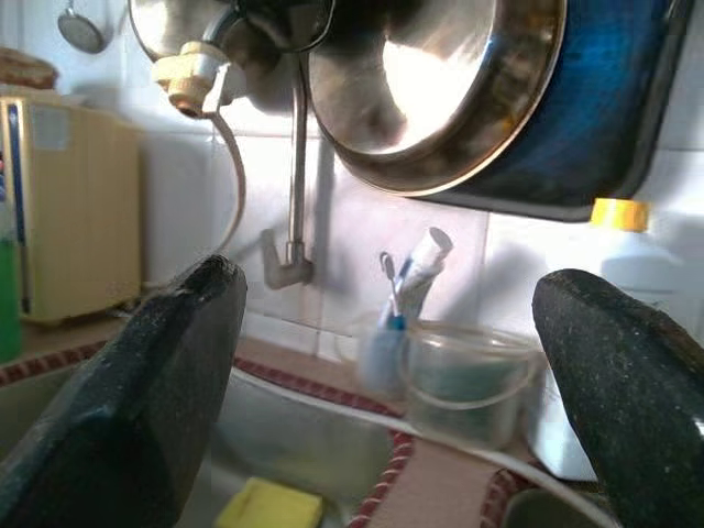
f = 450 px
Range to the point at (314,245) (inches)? 22 in
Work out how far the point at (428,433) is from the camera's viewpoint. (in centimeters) 39 cm
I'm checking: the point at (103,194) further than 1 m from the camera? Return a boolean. False
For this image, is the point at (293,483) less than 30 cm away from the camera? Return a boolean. False
